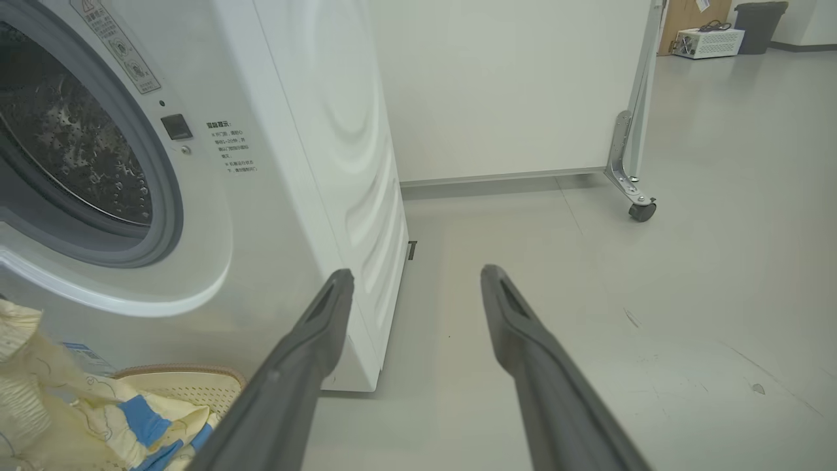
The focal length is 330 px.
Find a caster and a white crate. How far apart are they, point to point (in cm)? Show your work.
Caster: pixel (641, 213), depth ~ 80.3 cm
White crate: pixel (698, 44), depth ~ 197.7 cm
Gap across the image ~ 167.4 cm
Depth gap = 197.7 - 80.3 = 117.4 cm
Distance = sqrt(gap across the image**2 + depth gap**2) = sqrt(167.4**2 + 117.4**2) = 204.5 cm
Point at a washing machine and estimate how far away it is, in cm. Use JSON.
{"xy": [199, 174], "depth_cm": 31.8}
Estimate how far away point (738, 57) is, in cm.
194.2
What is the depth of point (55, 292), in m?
0.451
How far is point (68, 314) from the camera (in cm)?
48.3
